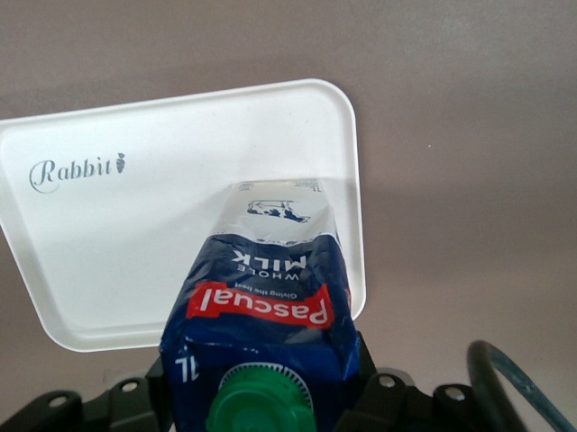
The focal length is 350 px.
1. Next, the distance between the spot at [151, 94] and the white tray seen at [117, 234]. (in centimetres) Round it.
12 cm
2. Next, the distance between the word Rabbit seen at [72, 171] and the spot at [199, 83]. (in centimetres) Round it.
13 cm
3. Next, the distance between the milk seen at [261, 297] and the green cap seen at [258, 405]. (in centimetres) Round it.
4 cm
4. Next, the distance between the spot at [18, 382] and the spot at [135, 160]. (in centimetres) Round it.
28 cm
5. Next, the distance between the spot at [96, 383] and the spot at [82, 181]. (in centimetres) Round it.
22 cm
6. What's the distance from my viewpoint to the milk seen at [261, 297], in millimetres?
129 mm
